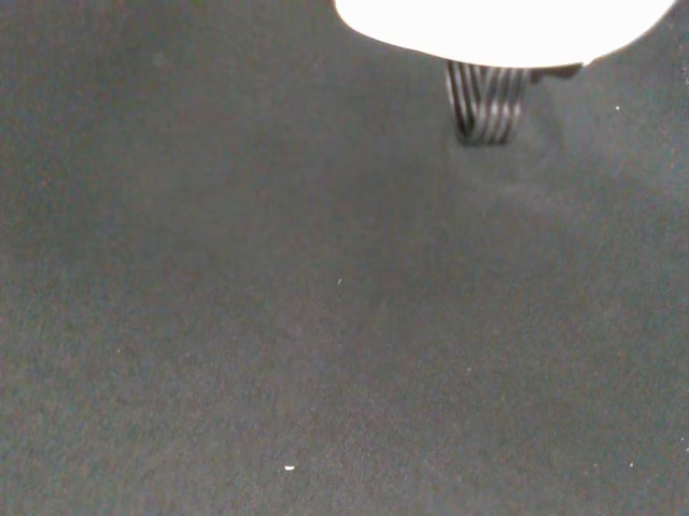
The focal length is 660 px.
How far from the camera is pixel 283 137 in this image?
0.234 meters

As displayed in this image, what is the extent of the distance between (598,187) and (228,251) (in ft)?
0.433

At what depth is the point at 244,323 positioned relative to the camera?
0.753 ft

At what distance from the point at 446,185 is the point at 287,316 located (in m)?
0.073

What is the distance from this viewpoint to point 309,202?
0.233 meters

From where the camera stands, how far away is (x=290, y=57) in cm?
23.6

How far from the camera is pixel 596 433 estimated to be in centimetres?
22.8

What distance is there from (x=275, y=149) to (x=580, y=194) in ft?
0.358

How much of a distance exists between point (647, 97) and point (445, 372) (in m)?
0.122

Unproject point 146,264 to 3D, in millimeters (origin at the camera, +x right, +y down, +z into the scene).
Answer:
(-70, 2, 231)

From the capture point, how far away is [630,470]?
227 millimetres

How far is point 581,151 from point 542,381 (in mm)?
83

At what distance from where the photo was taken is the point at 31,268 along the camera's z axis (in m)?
0.231

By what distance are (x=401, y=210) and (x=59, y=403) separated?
0.444 ft

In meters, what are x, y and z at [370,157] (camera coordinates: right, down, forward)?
(0.008, -0.036, 0.234)

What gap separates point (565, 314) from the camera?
23.1 cm

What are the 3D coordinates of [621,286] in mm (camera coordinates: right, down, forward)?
(96, 10, 232)

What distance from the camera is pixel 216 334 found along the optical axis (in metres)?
0.229
